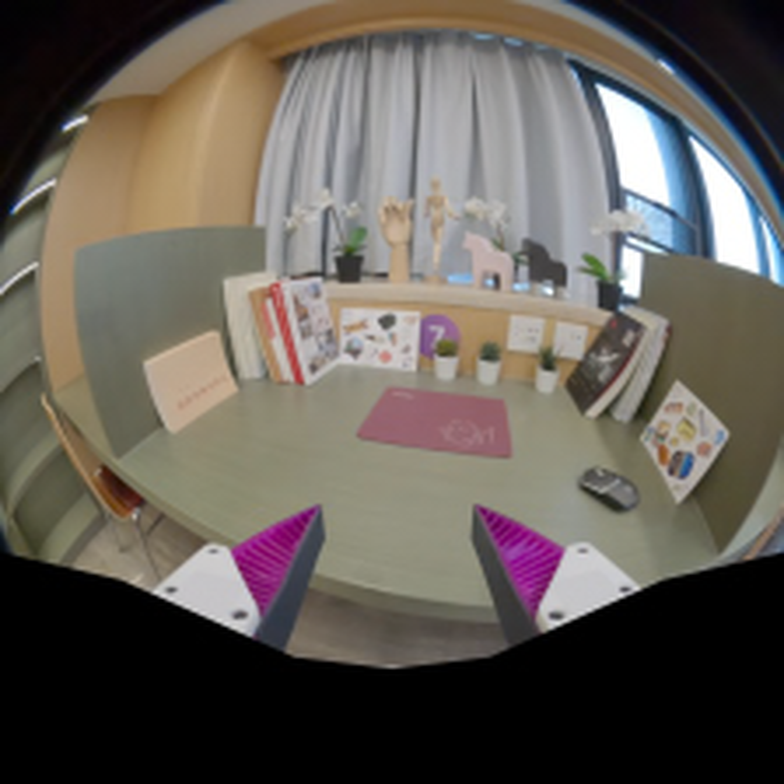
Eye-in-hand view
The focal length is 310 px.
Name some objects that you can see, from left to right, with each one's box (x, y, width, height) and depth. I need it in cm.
- book: [224, 273, 52, 105]; 71.9 cm
- book: [248, 287, 36, 95]; 66.7 cm
- book: [270, 284, 34, 101]; 64.2 cm
- white orchid plant: [284, 189, 84, 67]; 79.1 cm
- book: [284, 276, 56, 109]; 72.0 cm
- book: [340, 308, 80, 63]; 79.4 cm
- maroon desk mat: [357, 388, 154, 70]; 55.9 cm
- wooden mannequin figure: [378, 196, 35, 88]; 71.6 cm
- wooden mannequin figure: [424, 178, 34, 106]; 77.3 cm
- small potted plant: [434, 340, 24, 42]; 71.2 cm
- pink horse figurine: [462, 231, 52, 59]; 72.2 cm
- small potted plant: [476, 343, 24, 42]; 69.2 cm
- black horse figurine: [518, 238, 49, 56]; 68.4 cm
- small potted plant: [536, 346, 24, 46]; 64.8 cm
- book: [567, 312, 81, 104]; 54.1 cm
- white orchid plant: [578, 210, 70, 74]; 50.6 cm
- black computer mouse: [581, 466, 59, 45]; 33.9 cm

